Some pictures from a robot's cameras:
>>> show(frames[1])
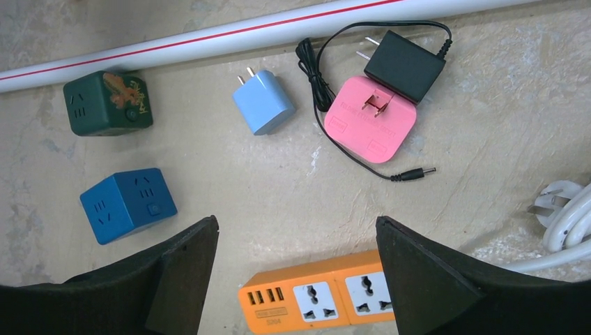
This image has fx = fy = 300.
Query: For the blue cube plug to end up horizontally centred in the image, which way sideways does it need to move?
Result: right
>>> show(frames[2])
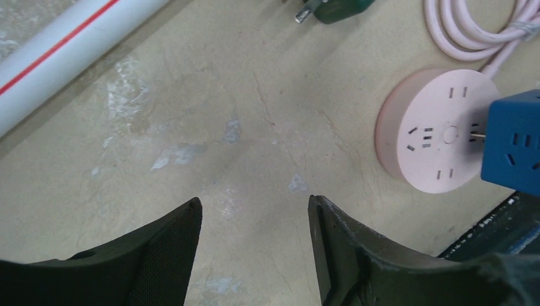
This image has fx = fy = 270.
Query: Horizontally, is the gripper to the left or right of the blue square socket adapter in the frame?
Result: left
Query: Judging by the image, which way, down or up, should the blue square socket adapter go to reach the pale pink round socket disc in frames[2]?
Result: up
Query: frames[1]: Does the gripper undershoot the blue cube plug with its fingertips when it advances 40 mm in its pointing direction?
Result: yes
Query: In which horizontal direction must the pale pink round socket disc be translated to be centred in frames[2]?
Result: left
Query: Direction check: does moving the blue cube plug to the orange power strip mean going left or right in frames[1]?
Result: right
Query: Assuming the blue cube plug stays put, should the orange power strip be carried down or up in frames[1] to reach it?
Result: up
